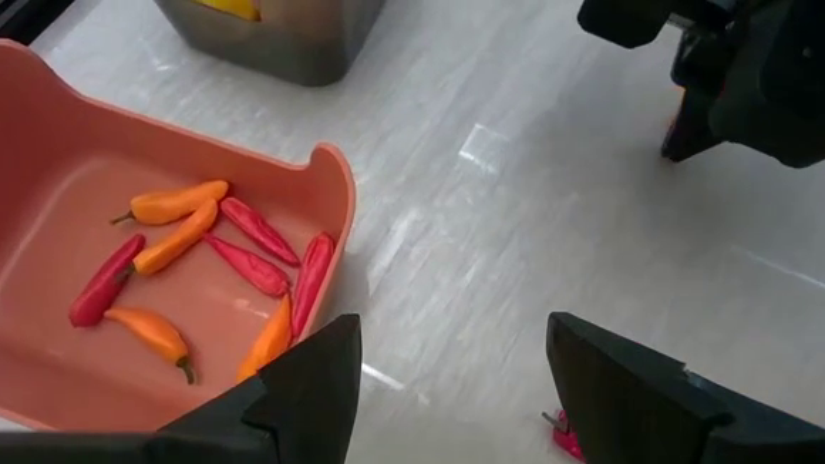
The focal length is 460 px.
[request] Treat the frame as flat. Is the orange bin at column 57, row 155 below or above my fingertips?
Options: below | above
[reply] above
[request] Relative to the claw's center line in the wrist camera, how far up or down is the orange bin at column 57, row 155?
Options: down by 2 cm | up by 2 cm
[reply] up by 2 cm
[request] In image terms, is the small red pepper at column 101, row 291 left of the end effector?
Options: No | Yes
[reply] Yes
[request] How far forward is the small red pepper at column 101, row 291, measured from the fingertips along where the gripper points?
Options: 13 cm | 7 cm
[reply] 13 cm
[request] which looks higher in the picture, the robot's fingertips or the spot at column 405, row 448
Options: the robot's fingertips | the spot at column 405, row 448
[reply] the robot's fingertips
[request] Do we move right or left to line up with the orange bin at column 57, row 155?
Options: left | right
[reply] left
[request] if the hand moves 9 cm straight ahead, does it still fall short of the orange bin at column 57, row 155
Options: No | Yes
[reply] Yes
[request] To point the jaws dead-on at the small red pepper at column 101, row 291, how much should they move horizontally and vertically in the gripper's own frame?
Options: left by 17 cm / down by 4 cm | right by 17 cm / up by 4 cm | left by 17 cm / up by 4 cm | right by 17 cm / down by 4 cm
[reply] left by 17 cm / down by 4 cm
